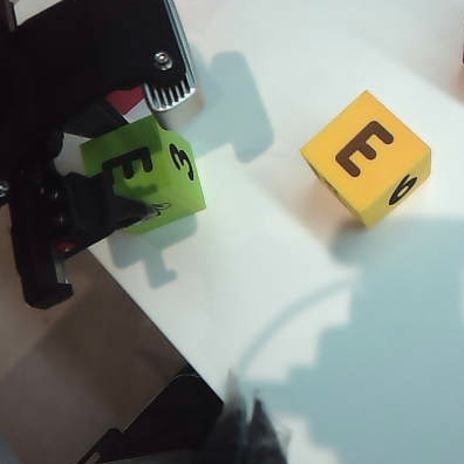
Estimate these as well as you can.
The lateral offset of the yellow-orange block located at <367, 155> from the gripper fingertips is 4.2 cm right.
The lateral offset of the lime green block located at <148, 159> from the gripper fingertips is 8.2 cm left.
